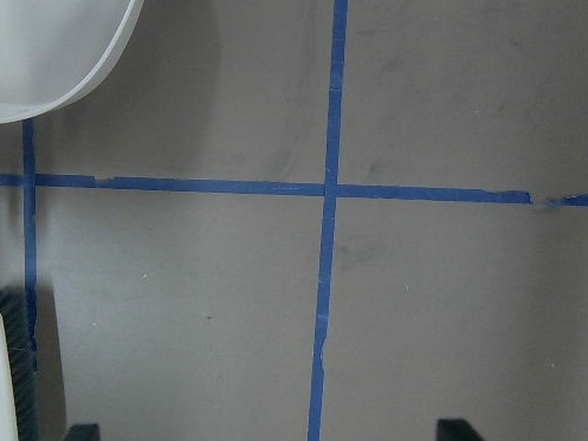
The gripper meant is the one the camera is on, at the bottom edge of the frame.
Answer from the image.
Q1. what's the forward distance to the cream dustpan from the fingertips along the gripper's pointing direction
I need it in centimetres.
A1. 28.9 centimeters.

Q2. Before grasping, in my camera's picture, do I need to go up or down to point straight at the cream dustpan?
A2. Up.

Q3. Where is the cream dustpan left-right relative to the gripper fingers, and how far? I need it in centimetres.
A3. Left 16.9 centimeters.

